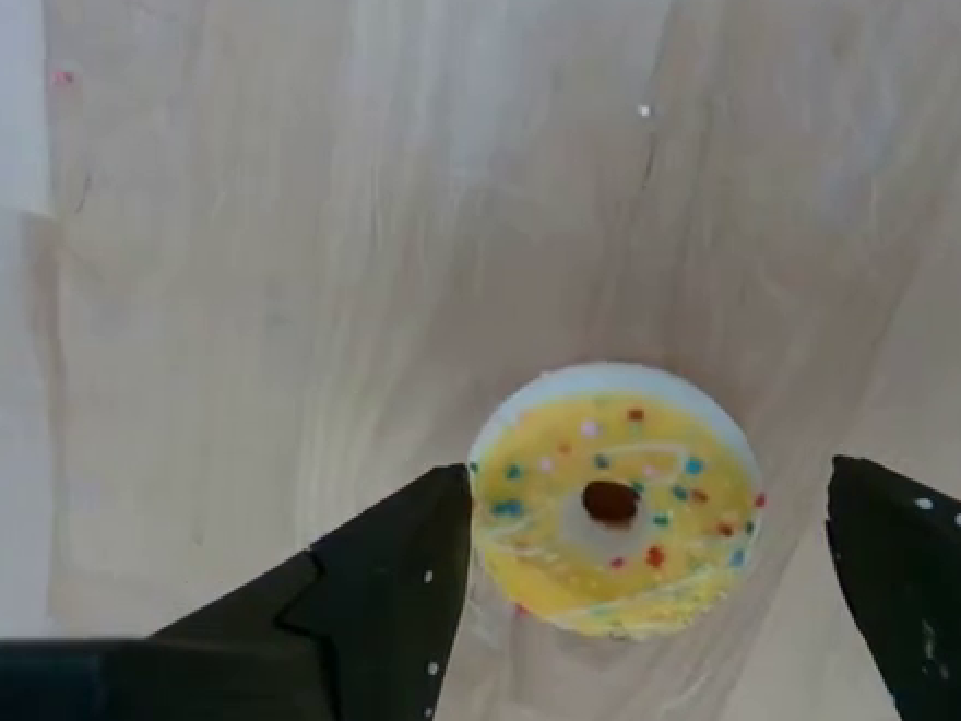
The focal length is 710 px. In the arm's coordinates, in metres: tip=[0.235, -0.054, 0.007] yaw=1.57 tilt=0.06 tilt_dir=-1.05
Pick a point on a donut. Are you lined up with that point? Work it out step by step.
Donut: pixel (619, 492)
Going straight down, the gripper lands at: (642, 460)
Gap right in the image ≈ -0.004 m
Gap up in the image ≈ -0.008 m
Image right, in the arm's axes = (cos(yaw), sin(yaw)) = (cos(1.57), sin(1.57)) = (0.001, 1.000)
Image up, in the arm's axes = (-sin(yaw), cos(yaw)) = (-1.000, 0.001)
Move = gap right × image right + gap up × image up = -0.004 × (0.001, 1.000) + (-0.008) × (-1.000, 0.001) = (0.008, -0.004) m
Target = tip + move = (0.235, -0.054) + (0.008, -0.004) = (0.243, -0.058) m
Length of the move = √(0.008² + (-0.004)²) = 0.009 m
Lined up (within 0.02 m)? 0.009 < 0.02, so yes
